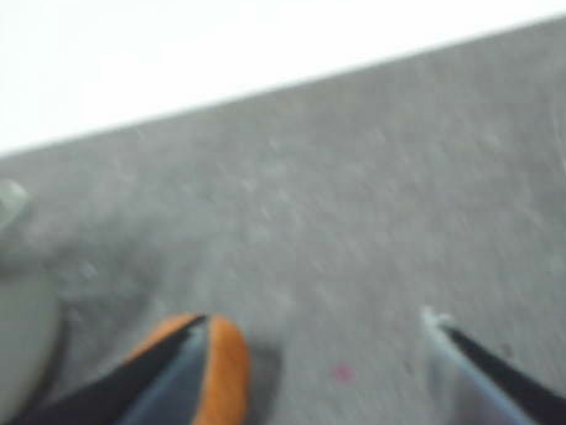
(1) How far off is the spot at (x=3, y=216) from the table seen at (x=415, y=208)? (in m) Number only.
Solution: 0.275
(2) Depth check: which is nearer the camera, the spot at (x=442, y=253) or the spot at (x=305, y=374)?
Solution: spot at (x=305, y=374)
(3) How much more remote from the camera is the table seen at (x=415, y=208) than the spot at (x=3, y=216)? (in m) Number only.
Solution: 0.108
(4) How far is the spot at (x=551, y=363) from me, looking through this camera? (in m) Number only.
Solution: 0.272
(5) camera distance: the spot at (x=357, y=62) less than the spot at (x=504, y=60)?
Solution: Nope.
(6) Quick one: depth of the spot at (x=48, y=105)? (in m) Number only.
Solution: 0.812
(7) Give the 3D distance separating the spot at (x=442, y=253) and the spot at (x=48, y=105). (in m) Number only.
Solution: 0.644
